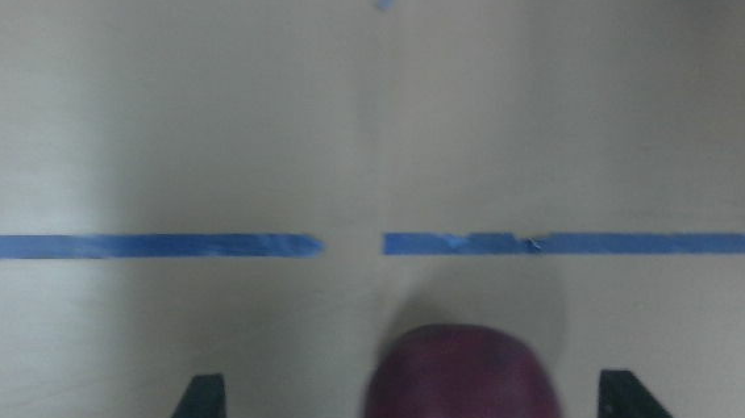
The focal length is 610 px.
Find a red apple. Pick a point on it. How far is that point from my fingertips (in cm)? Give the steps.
Where the fingertips would meet: at (407, 385), depth ≈ 16.0 cm
Red apple: at (460, 400), depth ≈ 20.9 cm
Forward = object depth - fingertip depth = 20.9 - 16.0 = 4.9 cm
Right of the fingertips ≈ 2.2 cm
Down from the fingertips ≈ 2.3 cm
Straight-line distance = sqrt(forward^2 + right^2 + down^2) = sqrt(4.9^2 + 2.2^2 + 2.3^2) = 5.8 cm
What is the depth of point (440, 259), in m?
0.267
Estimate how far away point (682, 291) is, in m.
0.280
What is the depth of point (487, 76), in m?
0.260
